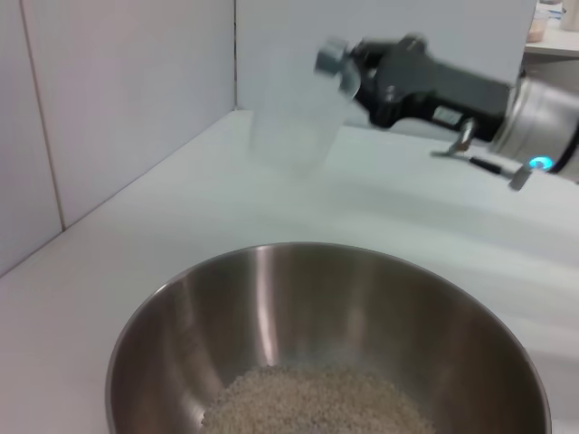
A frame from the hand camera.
1. From where this photo was taken, how far away is the surface at [354, 239]? In m, please. Number only.
0.547
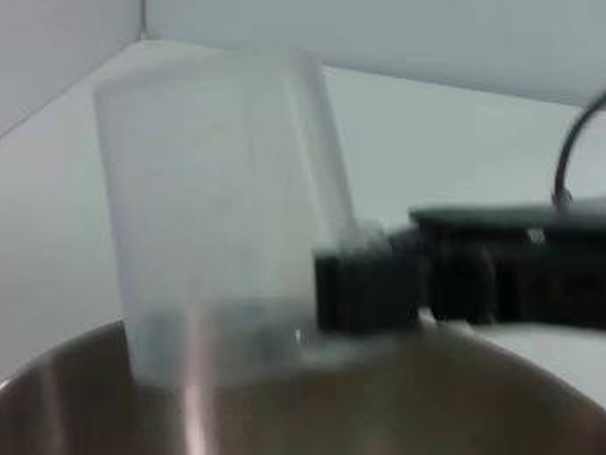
2. From where this photo was taken, how far away is the surface at [373, 58]? In m, please. Number only.
0.809
